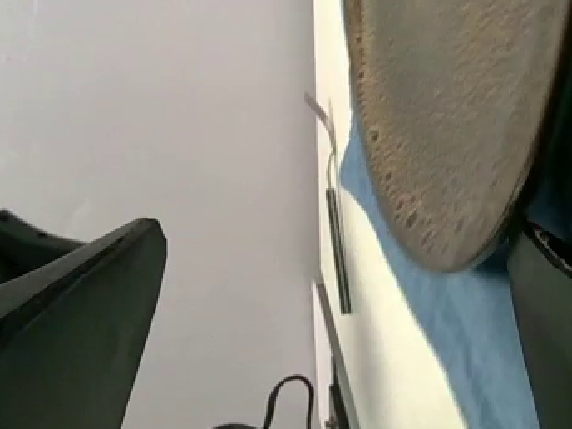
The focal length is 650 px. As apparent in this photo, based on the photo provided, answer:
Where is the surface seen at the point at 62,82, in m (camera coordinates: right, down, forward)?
(-0.266, -0.160, 0.804)

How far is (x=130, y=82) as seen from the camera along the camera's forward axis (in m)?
0.807

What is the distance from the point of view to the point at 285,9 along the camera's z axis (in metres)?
0.783

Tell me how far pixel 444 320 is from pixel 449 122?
8.0 centimetres

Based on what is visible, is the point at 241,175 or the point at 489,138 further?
the point at 241,175

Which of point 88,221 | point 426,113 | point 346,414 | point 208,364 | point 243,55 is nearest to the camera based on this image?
point 426,113

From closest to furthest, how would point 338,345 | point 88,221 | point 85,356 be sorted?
1. point 85,356
2. point 338,345
3. point 88,221

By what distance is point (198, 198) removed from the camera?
0.863m

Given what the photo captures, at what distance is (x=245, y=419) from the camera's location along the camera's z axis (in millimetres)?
983

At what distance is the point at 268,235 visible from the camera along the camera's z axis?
0.886 m

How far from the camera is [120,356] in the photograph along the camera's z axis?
131 mm

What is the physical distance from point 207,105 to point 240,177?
10.2 centimetres

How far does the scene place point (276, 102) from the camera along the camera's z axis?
0.822 metres

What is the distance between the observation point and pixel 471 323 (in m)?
0.212

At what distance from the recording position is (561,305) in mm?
109

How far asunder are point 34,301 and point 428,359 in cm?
23.9

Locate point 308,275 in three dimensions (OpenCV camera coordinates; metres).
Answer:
(0.032, 0.082, 0.909)

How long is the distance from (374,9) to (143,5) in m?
0.556

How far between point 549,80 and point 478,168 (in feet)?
0.235

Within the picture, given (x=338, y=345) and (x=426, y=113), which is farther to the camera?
(x=338, y=345)

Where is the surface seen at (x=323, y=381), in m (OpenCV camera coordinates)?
(0.049, 0.212, 0.850)

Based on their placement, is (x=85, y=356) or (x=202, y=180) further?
(x=202, y=180)

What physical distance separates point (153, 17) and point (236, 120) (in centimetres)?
15.8
